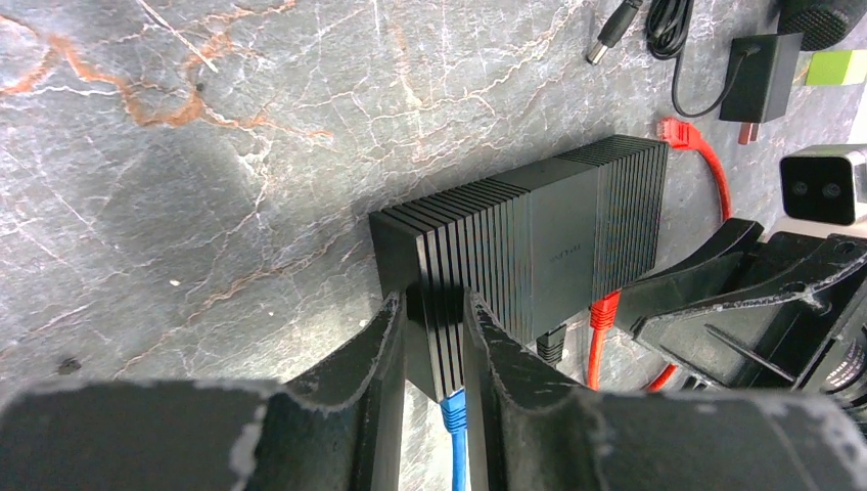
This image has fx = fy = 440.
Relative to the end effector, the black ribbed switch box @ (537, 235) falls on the right.
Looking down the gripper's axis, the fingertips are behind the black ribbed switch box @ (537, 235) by three centimetres.
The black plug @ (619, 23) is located fourteen centimetres from the end effector's fingertips.
